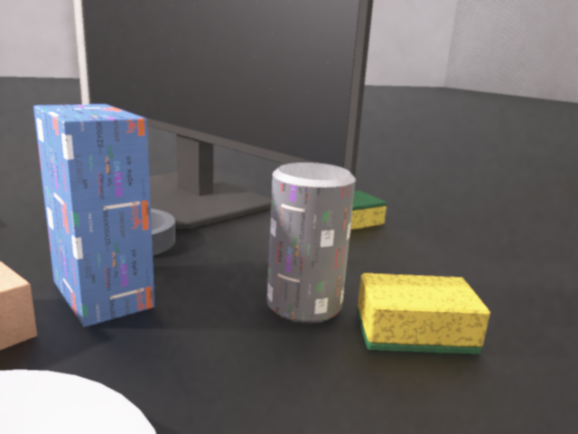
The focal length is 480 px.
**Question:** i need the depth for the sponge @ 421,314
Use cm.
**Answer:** 35.2

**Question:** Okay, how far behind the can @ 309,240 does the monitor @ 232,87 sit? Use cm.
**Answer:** 19.8

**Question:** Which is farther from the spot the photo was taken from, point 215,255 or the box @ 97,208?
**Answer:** point 215,255

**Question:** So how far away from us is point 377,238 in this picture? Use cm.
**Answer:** 58.8

